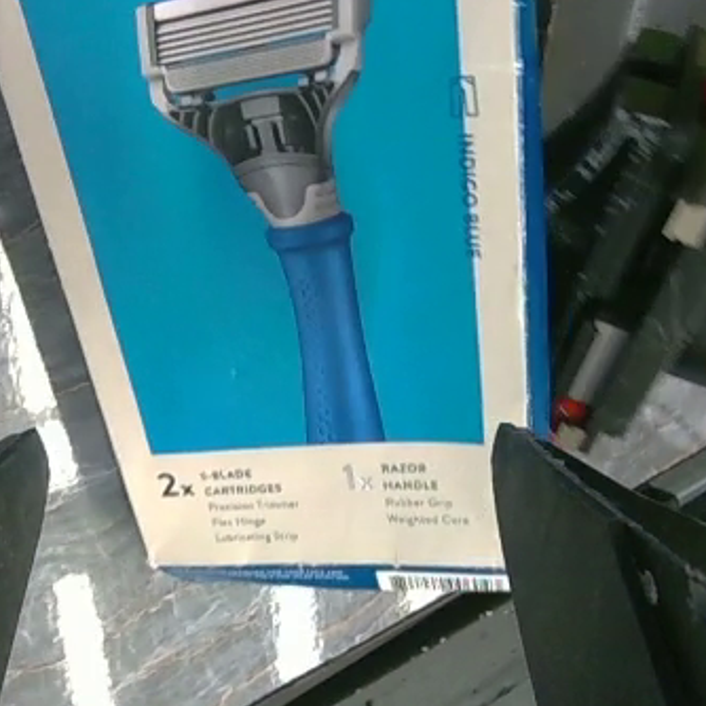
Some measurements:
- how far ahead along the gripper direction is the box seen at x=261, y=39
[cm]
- Approx. 8.1 centimetres
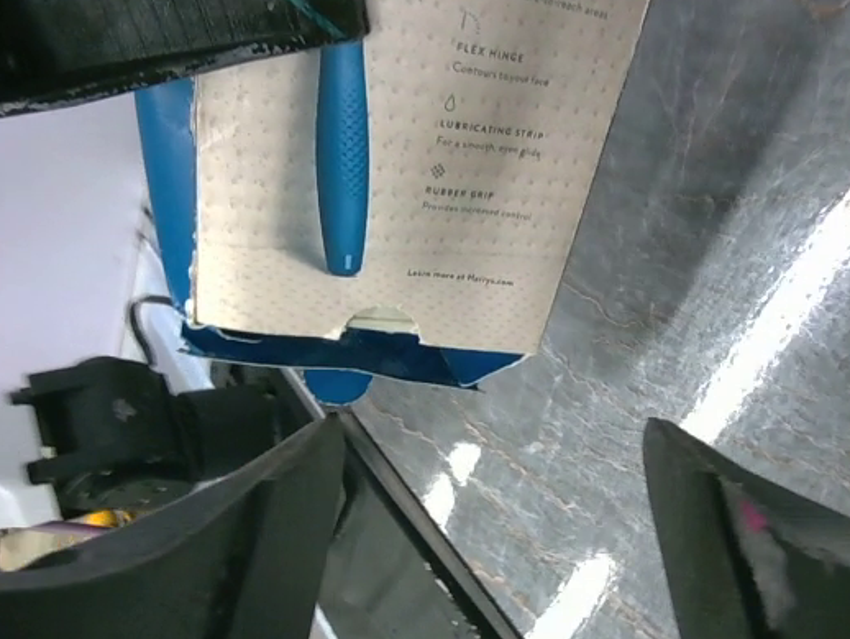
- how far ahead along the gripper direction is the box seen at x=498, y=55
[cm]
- Approx. 8.3 centimetres
